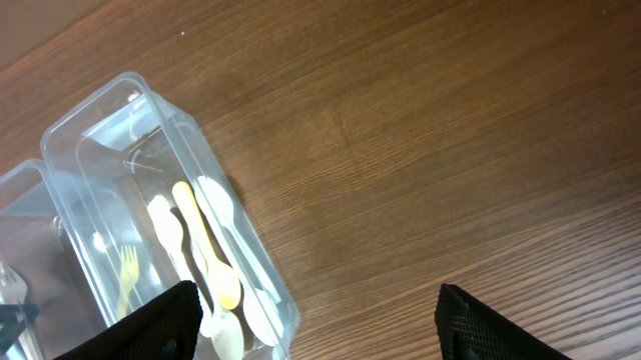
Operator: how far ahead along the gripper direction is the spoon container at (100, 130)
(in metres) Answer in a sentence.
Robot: The along-axis distance from the fingertips to the spoon container at (100, 130) works out to 0.272 m.
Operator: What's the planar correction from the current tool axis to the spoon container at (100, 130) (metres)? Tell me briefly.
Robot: Move 0.241 m to the left and 0.028 m down.
